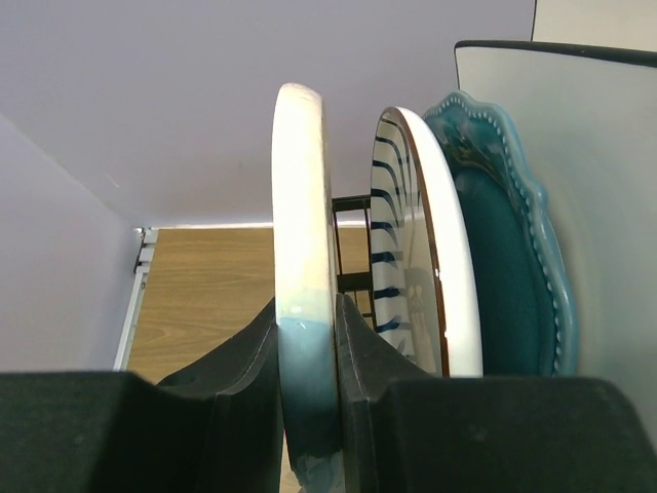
How much distance separates the camera from the spot at pixel (567, 307)?
[1] 4.5 inches
[2] 7.2 inches
-> [1] 4.5 inches
Is the spot at pixel (45, 307) nearer the camera than the spot at pixel (465, 183) is?
[1] No
[2] Yes
-> [1] No
What's the distance to the spot at pixel (464, 115) from the camera position?
[1] 6.7 inches
[2] 11.8 inches
-> [1] 6.7 inches
Which of these is closer to the viewer: the spot at pixel (104, 76) or the spot at pixel (97, 240)?
[1] the spot at pixel (104, 76)
[2] the spot at pixel (97, 240)
-> [1] the spot at pixel (104, 76)
